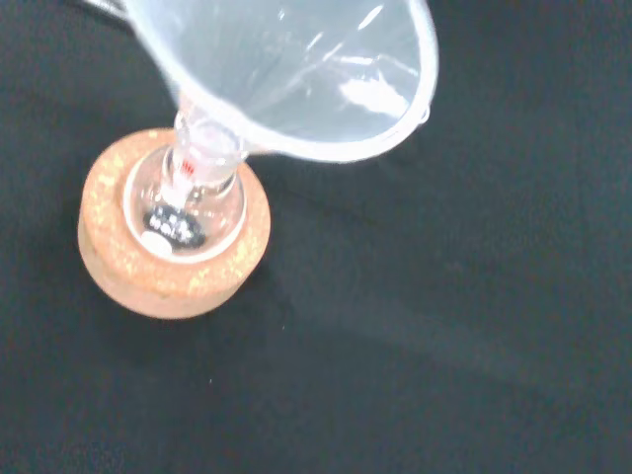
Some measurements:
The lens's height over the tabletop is 258 mm.
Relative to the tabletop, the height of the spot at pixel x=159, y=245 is 33 mm.
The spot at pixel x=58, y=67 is 0 mm above the tabletop.
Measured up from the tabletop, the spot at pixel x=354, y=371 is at 0 mm.
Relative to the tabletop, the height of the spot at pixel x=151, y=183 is 42 mm.
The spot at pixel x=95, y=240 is 30 mm above the tabletop.
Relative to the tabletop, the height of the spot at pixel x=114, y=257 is 30 mm.
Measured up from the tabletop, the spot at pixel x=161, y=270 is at 31 mm.
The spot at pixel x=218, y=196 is 56 mm above the tabletop.
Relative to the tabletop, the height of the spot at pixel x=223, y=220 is 42 mm.
